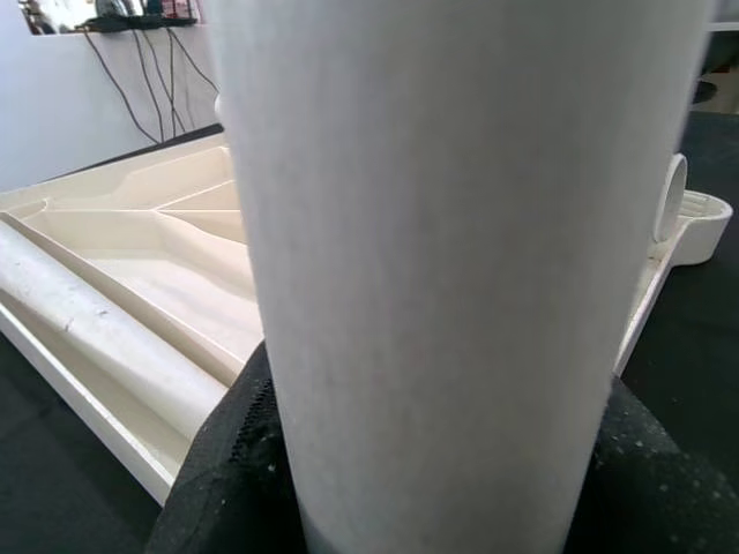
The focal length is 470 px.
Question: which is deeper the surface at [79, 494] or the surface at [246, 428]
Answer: The surface at [79, 494].

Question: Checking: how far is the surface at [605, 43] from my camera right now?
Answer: 3.9 cm.

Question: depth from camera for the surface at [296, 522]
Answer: 6.3 cm.

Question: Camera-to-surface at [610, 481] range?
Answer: 6.1 cm.

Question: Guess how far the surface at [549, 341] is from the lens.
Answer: 5.1 cm.

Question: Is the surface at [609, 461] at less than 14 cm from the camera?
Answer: Yep.

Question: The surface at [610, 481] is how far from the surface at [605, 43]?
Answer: 5.3 cm.

